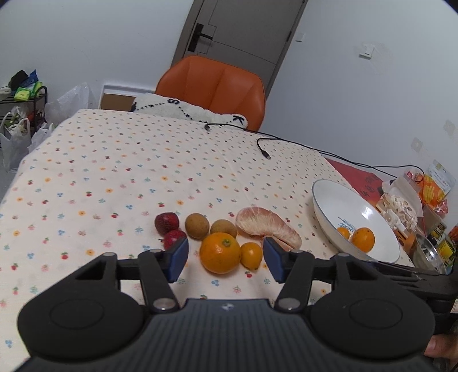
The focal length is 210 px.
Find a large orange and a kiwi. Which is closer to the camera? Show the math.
Large orange: at (220, 251), depth: about 17.6 cm
Kiwi: at (196, 224), depth: about 20.7 cm
Comparison: 17.6 < 20.7
Answer: large orange
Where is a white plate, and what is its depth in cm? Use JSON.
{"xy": [337, 205], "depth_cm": 36.8}
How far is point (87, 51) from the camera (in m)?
1.028
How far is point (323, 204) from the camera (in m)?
0.348
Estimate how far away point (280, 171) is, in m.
0.422
